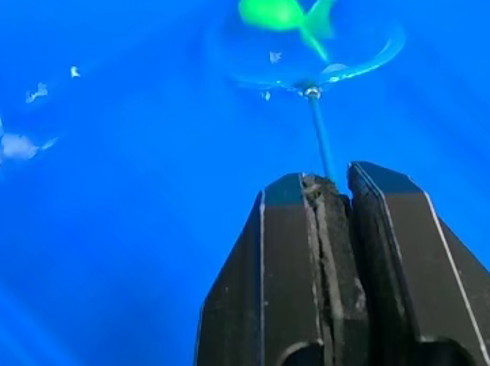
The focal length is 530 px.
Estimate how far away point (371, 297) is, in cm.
6.8
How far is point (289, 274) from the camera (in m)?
0.064
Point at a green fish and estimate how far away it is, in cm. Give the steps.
Location: (264, 8)
Opposite edges: (241, 19), (332, 29)
Size in the image = √((332 − 241)² + (29 − 19)²) = 92 px
Physical size ≈ 3.4 cm
Depth = focal length × physical size ÷ size in the image = 530 × 3.4 ÷ 92 = 19.6 cm
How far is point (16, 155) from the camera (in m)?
0.160
